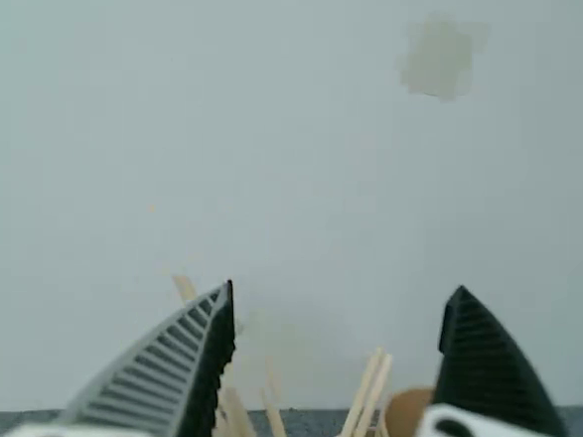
> Distance of the pale wall located at (262,123) from the lens? Answer in a sentence.
The estimated depth of the pale wall located at (262,123) from the camera is 371 mm.
> What's the distance from my viewpoint to the surface at (563,276)? Answer in a sentence.
Relative to the camera, the surface at (563,276) sits at a depth of 458 mm.
> Is the surface at (380,174) less than 700 mm away from where the picture was taken? True or false?
True.
> Is the surface at (573,401) at less than 1000 mm from the camera? True or false?
True.
> What is the true 3D distance from the surface at (29,285) to the pale wall located at (262,123)? Answer in a sentence.
The surface at (29,285) and the pale wall located at (262,123) sit about 255 mm from each other.
> Depth to the surface at (133,293), please. Answer in a sentence.
Seen from the camera, the surface at (133,293) lies at a depth of 417 mm.
> If I'm looking through this camera, how far away is the surface at (29,285)? Answer in a sentence.
By my estimate, the surface at (29,285) is 399 mm from the camera.
> Work out how far the surface at (211,142) is from the camera's viewpoint. Answer in a sentence.
The camera sees the surface at (211,142) at a depth of 371 mm.
